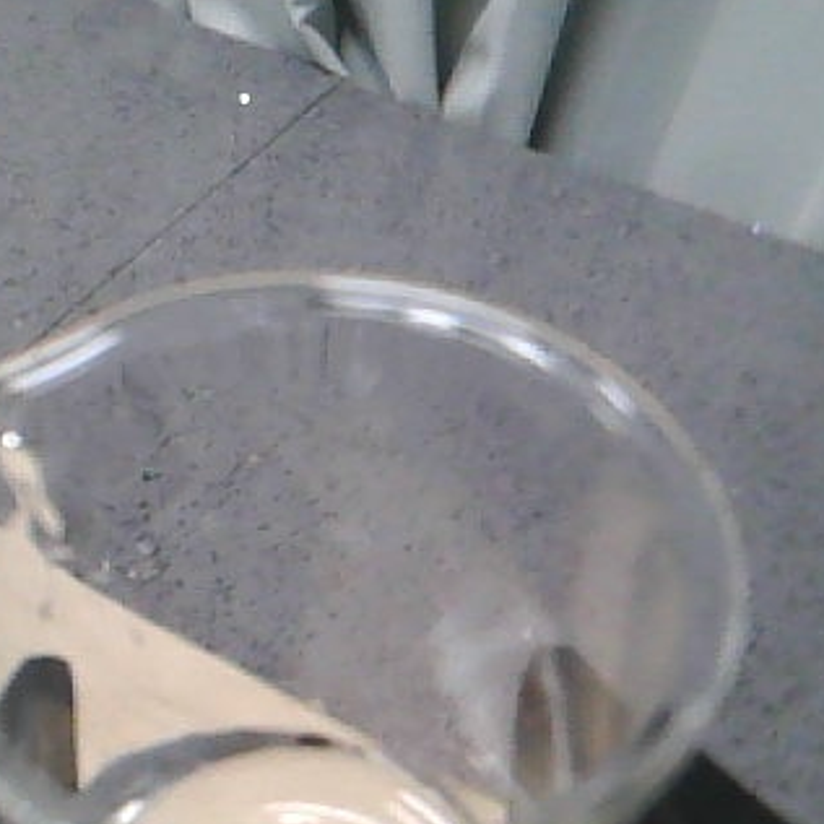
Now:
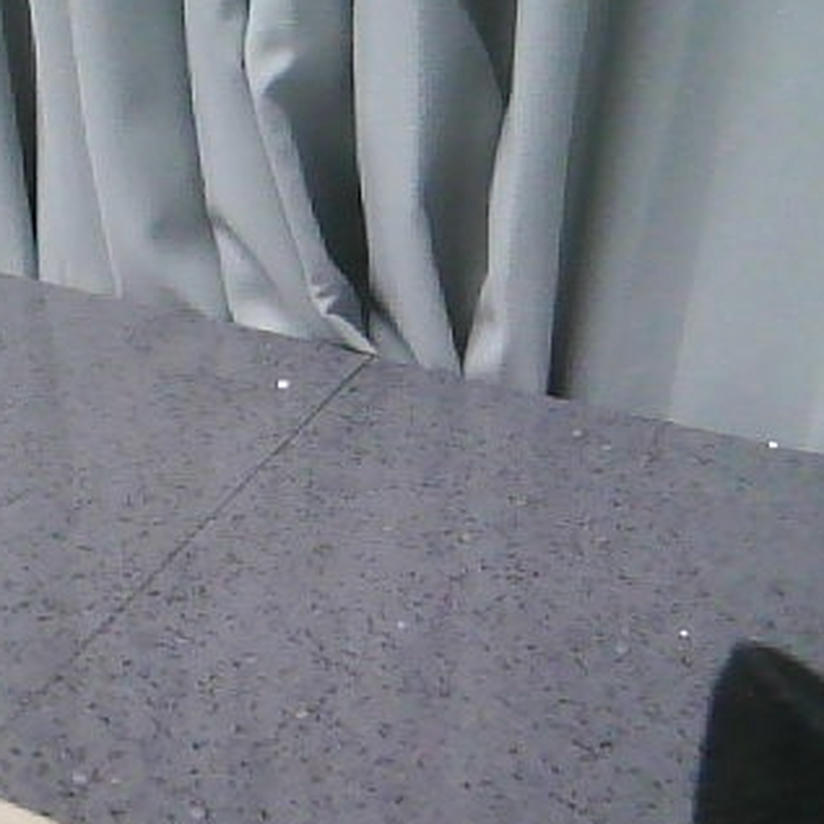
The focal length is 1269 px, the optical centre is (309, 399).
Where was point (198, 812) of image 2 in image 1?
[147, 547]
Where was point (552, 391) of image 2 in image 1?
[533, 142]
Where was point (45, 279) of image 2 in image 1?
out of view
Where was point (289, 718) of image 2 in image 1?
[242, 461]
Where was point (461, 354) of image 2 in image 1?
[441, 90]
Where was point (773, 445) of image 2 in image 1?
[756, 230]
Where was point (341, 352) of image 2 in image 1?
[310, 70]
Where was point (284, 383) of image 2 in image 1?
[246, 97]
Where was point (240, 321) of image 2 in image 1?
[200, 19]
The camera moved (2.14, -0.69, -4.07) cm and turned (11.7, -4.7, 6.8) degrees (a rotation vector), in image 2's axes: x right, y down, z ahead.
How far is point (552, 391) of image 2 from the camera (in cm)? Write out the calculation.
In image 1: (533, 142)
Lens distortion: small
With the camera's turn undone = (533, 142) rotated by (-11.7, 4.7, -6.8) degrees = (619, 371)
Parallax in x = 619 - 552 = 67 px
Pixels from centre = 619 - 309 = 310 px
Depth = (focal length * move right - pixels from centre * move ahead) / parallax = (1269 * 2.14 - 310 * (-4.07)) / 67 = (2715.66 - (-1261.7)) / 67 = 3977.36 / 67 = 59.4 cm
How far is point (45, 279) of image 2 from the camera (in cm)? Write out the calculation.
In image 1: out of view, so can't triangulate
Depth by eye ~ 69.2 cm
